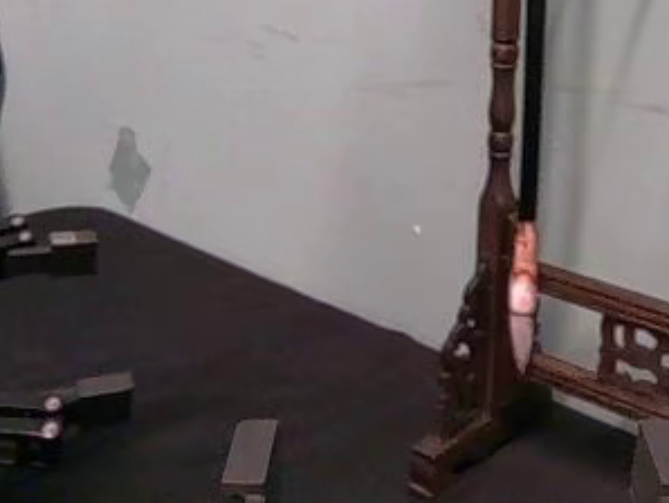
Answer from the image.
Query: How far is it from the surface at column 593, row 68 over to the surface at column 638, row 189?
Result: approximately 63 mm
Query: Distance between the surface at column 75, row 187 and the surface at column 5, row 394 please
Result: approximately 590 mm
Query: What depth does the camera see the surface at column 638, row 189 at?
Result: approximately 417 mm
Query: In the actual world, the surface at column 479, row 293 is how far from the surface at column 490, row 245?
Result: approximately 24 mm
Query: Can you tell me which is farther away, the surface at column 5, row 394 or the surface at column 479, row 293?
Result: the surface at column 479, row 293
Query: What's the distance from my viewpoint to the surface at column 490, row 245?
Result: approximately 404 mm
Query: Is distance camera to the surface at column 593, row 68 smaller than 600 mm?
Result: yes
